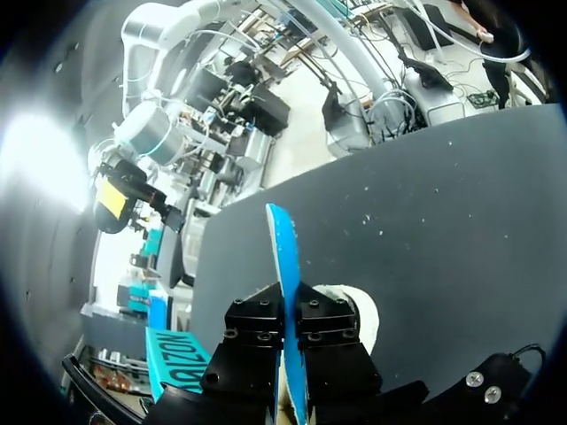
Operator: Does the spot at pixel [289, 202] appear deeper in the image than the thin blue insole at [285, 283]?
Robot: Yes.
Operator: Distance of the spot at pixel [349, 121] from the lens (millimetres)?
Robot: The camera is 864 mm from the spot at pixel [349, 121].
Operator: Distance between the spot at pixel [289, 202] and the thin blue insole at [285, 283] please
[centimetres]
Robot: They're about 22.4 cm apart.
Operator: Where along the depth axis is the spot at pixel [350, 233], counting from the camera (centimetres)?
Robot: I'd estimate 21.1 cm.
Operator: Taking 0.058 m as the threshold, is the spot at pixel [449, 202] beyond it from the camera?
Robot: Yes.
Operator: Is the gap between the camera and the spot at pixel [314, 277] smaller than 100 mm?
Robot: No.
